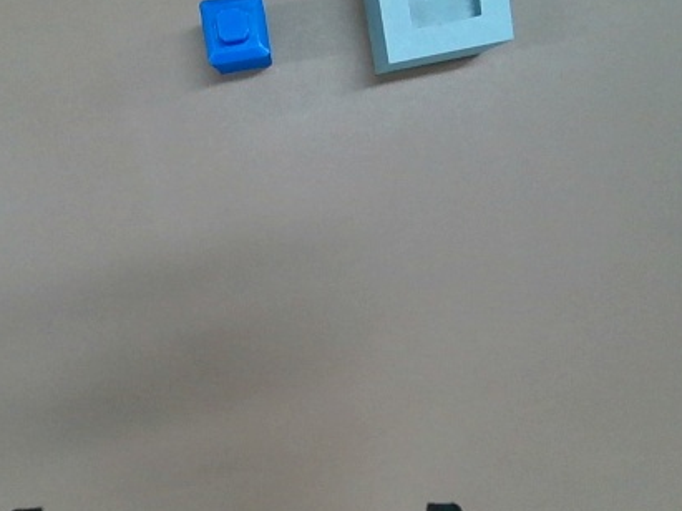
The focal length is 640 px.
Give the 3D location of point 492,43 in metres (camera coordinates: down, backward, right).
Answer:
(-0.150, -0.471, 0.106)

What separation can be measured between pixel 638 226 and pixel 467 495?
0.937 feet

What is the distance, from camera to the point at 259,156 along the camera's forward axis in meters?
0.544

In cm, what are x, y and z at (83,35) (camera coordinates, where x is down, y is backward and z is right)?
(-18.3, -51.9, -21.4)

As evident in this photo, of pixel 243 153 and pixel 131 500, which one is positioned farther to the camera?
pixel 131 500

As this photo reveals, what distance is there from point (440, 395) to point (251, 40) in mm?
344

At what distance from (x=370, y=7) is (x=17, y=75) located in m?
0.297

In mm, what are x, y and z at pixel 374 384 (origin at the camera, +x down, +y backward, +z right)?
(116, -578, 29)

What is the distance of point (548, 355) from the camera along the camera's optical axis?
587mm

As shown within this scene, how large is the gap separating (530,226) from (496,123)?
0.304 ft

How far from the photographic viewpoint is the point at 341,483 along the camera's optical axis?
591 millimetres

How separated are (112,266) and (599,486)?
49.3cm

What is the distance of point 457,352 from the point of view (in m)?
0.580

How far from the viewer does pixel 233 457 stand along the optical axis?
0.579 meters

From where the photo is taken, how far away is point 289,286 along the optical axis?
56.0 centimetres

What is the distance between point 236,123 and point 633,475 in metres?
0.485

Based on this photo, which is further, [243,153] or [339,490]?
[339,490]

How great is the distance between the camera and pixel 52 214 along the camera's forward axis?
53.6 cm

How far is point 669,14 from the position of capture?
0.552 metres

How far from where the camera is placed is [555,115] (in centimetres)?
55.6

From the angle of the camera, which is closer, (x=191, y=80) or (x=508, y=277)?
(x=191, y=80)
